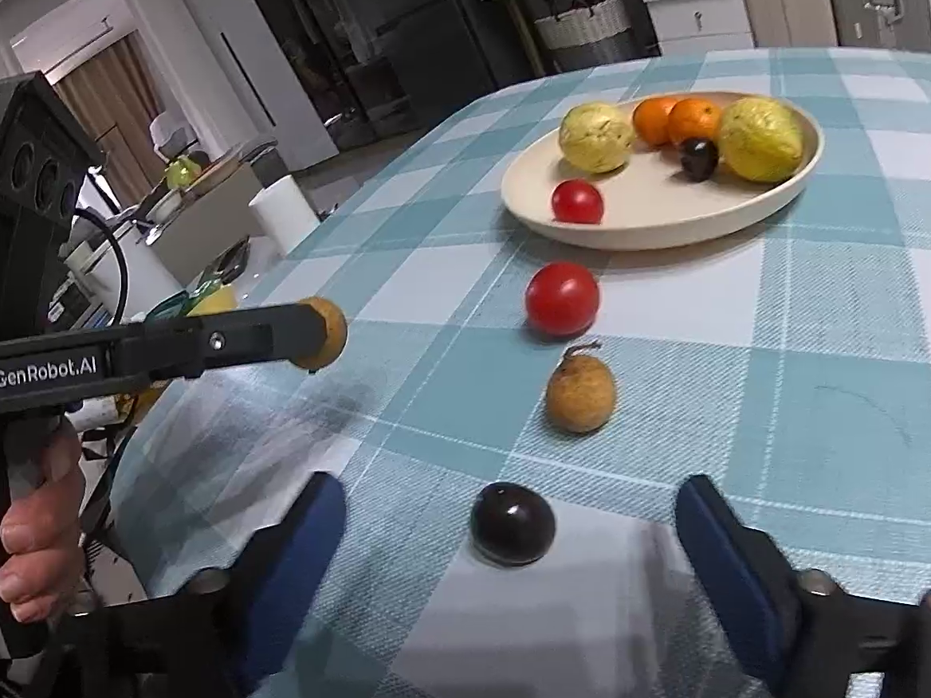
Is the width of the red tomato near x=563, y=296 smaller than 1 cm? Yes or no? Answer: No.
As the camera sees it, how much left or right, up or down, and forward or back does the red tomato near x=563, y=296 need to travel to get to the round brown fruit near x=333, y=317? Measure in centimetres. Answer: Left by 7.9 cm / down by 1.4 cm / back by 6.1 cm.
